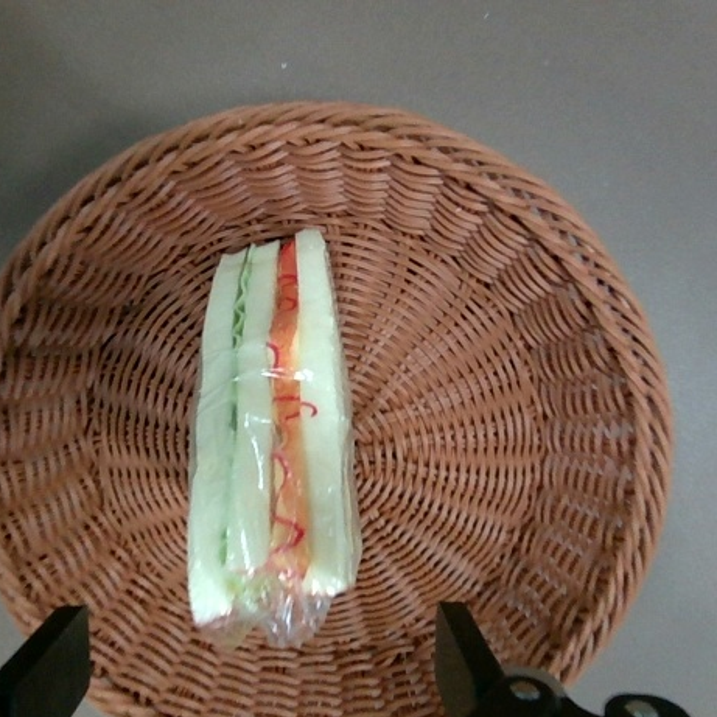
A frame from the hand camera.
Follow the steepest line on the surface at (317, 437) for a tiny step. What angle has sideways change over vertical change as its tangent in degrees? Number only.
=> 46
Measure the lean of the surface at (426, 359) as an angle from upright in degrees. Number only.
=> 87
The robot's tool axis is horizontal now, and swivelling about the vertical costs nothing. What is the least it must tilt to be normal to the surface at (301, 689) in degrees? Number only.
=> 38
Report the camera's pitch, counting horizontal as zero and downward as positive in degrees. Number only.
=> 81
